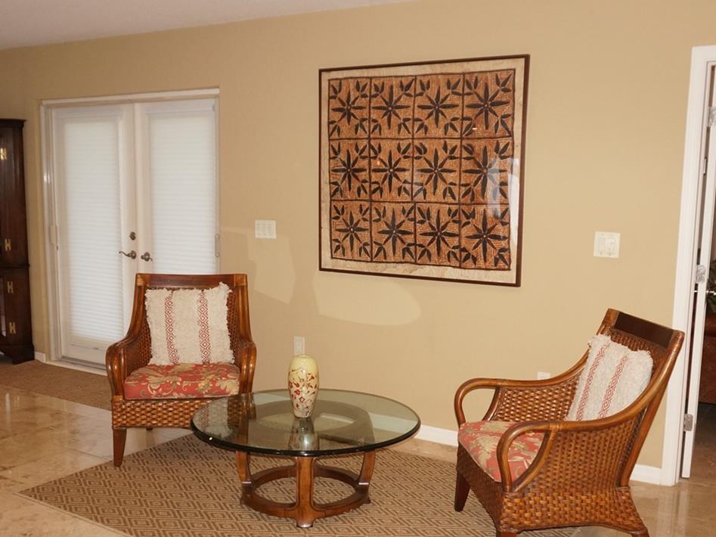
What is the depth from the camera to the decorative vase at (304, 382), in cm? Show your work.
Opposite edges: (302, 353), (302, 418)
Actual span across the view: about 29.3 cm
Span in pixels = 418 - 353 = 65 px
Focal length: about 810 px
Depth = focal length * actual span / span in pixels = 810 * 29.3 / 65 = 365.1 cm
